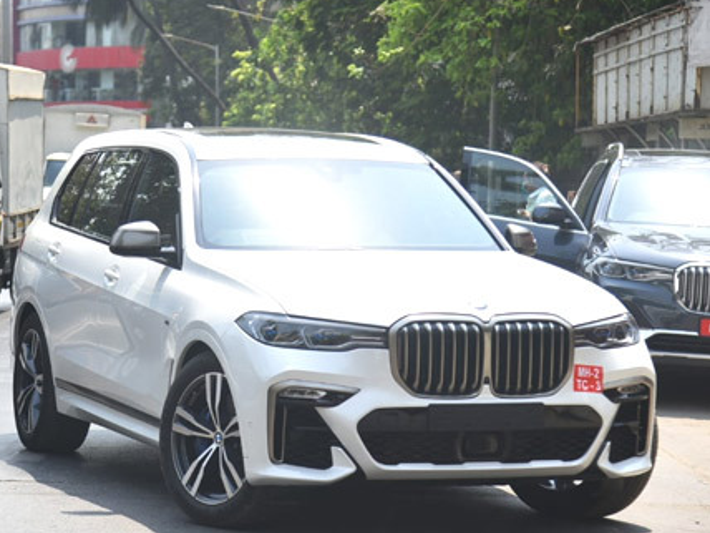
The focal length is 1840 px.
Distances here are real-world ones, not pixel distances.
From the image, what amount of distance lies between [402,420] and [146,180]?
2.57 m

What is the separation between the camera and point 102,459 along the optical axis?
9.90m

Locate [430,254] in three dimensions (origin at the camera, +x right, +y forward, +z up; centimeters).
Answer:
(34, 820, 5)

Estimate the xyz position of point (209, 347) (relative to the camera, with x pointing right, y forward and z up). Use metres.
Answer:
(-0.60, 7.61, -0.34)

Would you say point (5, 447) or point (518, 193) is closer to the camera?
point (5, 447)

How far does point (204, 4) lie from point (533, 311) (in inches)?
2724

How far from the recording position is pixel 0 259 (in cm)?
2283

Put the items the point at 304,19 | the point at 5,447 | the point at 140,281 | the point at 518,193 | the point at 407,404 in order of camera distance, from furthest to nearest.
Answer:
1. the point at 304,19
2. the point at 518,193
3. the point at 5,447
4. the point at 140,281
5. the point at 407,404

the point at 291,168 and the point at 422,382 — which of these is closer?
the point at 422,382

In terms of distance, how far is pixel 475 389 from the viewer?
23.8 feet

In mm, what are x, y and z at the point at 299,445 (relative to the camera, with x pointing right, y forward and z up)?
(-218, 7242, -704)

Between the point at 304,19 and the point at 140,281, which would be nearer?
the point at 140,281

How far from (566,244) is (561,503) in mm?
6047

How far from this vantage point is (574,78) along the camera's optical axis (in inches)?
1255

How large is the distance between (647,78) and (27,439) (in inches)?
644

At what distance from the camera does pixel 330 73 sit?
152ft

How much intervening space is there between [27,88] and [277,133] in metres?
16.7

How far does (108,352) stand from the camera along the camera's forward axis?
8870 millimetres

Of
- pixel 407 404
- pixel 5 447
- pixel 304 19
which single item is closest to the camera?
pixel 407 404

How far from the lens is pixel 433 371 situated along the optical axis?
722 cm

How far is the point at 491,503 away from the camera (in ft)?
28.1

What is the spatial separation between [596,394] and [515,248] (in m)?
1.66

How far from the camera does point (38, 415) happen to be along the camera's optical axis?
32.4ft
